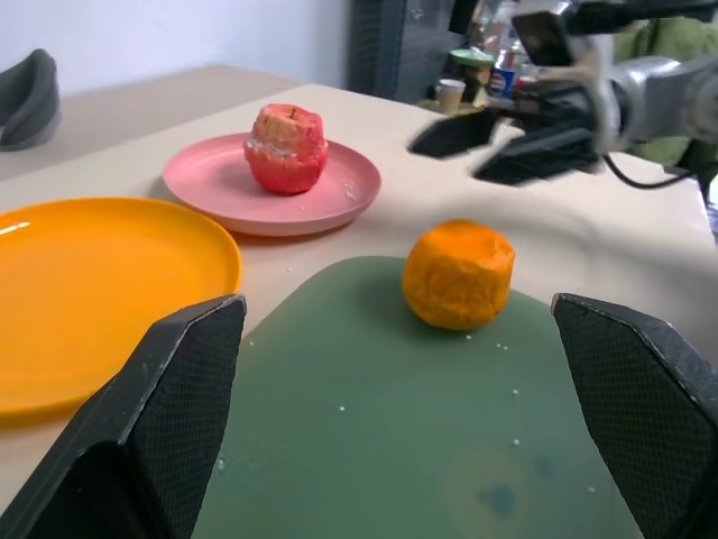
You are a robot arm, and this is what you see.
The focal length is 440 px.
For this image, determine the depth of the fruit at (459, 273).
244 millimeters
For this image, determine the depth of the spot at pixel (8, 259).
288 millimeters
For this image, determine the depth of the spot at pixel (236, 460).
194 millimeters
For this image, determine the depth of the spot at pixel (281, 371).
238 millimeters
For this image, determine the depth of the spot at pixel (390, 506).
183 millimeters
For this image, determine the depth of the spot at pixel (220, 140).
444 millimeters
